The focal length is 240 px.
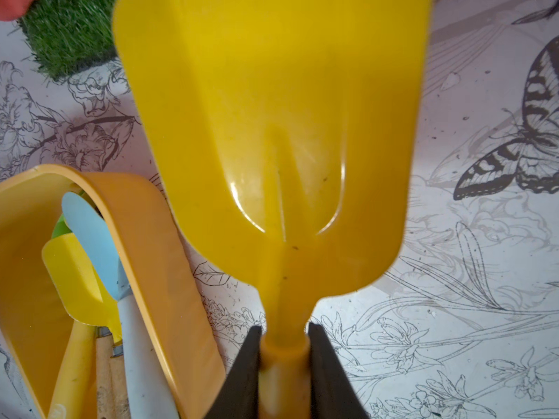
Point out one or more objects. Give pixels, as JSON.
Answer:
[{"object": "yellow shovel", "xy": [272, 127]}]

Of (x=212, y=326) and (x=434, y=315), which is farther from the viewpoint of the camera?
(x=212, y=326)

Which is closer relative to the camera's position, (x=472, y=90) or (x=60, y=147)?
(x=472, y=90)

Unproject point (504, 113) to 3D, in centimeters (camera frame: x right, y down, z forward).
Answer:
(13.2, -5.3, 13.3)

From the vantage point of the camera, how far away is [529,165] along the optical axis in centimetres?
13.5

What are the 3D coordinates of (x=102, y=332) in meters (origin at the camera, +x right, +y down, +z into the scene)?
(-0.167, 0.108, 0.229)

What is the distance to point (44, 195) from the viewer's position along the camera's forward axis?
195mm

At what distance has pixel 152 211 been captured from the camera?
0.621 ft

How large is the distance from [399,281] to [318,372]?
126mm

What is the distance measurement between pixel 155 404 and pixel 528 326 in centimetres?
25.3

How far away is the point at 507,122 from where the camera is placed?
13.4 cm

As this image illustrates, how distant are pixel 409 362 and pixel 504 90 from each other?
0.604 ft

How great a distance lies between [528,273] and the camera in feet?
0.483

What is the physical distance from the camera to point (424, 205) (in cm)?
15.6

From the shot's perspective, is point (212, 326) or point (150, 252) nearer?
point (150, 252)

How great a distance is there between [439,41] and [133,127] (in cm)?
23.6

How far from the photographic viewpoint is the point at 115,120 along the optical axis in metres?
0.213

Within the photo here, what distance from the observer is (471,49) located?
131 mm
